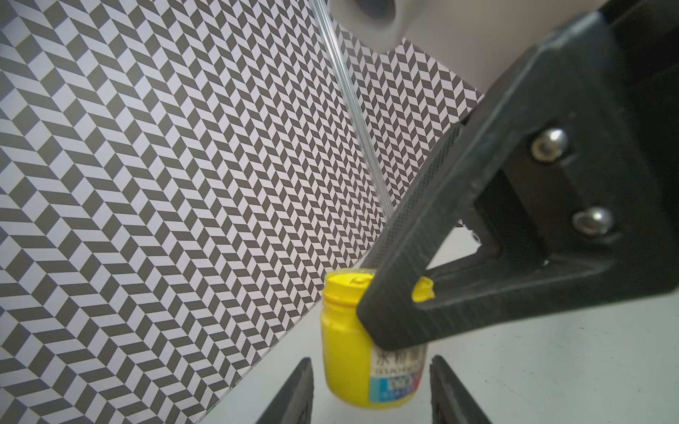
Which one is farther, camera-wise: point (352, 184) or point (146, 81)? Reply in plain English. Point (352, 184).
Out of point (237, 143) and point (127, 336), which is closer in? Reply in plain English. That's point (127, 336).
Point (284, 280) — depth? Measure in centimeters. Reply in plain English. Its depth is about 59.1 cm.
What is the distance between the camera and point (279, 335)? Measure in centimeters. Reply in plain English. Roughly 57.6 cm.
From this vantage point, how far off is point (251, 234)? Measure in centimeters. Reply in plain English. It's about 53.4 cm away.
